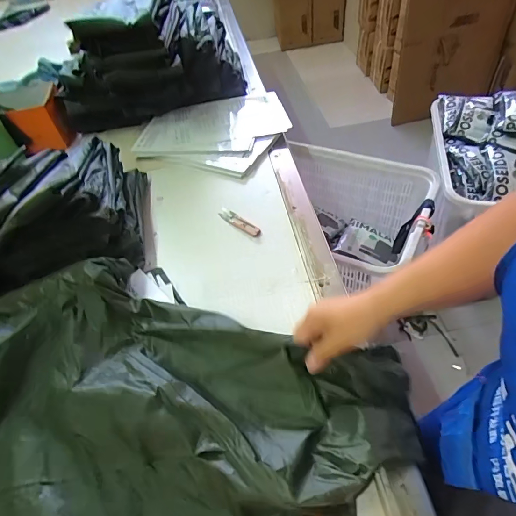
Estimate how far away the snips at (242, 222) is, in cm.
66.4
